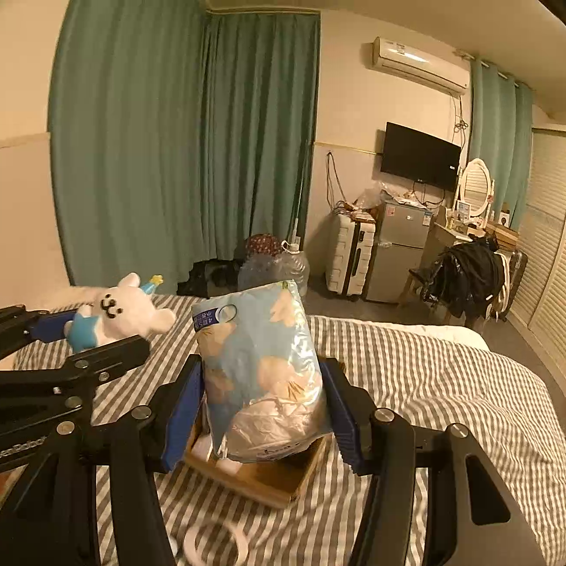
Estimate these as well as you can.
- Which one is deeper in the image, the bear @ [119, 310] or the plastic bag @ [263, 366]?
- the bear
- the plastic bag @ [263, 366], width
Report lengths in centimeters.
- around 4.5 centimeters
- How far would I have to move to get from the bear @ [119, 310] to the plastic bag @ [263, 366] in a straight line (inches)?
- around 4.2 inches
